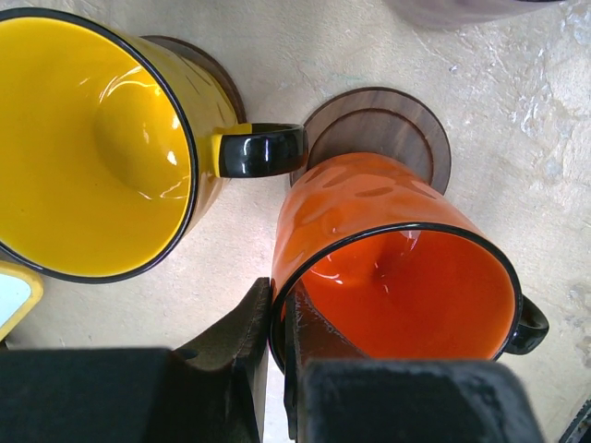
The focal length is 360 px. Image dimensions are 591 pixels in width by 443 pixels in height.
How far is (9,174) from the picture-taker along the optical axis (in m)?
0.135

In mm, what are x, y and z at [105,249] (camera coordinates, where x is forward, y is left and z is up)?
(142, 77, -10)

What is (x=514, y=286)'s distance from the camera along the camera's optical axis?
0.122 m

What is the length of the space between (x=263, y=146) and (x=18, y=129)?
10.0cm

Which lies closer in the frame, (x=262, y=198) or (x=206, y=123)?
(x=206, y=123)

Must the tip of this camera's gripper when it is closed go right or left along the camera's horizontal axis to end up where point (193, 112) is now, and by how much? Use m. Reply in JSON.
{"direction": "left", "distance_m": 0.027}

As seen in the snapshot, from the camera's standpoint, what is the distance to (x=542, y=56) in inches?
7.17

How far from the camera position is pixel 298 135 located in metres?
0.128

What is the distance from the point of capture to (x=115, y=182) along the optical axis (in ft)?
0.623

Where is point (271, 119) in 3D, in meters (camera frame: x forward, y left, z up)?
(0.198, 0.016, 0.058)

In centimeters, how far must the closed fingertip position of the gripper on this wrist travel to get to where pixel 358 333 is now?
4.8

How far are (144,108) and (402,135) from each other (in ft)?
0.453

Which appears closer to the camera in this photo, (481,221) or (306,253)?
(306,253)

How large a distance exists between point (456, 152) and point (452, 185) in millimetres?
19

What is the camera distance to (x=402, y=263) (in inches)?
7.74

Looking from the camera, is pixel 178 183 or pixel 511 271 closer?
pixel 511 271

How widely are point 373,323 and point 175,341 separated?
0.503ft

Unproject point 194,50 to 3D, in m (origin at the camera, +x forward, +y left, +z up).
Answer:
(0.183, 0.054, 0.090)

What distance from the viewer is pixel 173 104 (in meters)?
0.108

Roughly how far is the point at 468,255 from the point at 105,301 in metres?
0.230

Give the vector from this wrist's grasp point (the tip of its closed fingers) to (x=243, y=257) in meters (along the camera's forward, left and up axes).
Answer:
(0.082, 0.028, 0.004)

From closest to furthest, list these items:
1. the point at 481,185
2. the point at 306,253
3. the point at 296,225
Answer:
the point at 306,253 < the point at 296,225 < the point at 481,185

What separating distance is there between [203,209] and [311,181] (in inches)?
2.09

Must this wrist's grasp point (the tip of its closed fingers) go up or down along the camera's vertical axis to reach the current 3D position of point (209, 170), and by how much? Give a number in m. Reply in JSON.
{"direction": "up", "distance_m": 0.043}

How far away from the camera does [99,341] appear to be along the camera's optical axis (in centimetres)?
25.9

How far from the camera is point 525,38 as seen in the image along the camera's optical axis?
0.179m

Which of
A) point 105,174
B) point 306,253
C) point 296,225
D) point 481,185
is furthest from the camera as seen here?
point 481,185
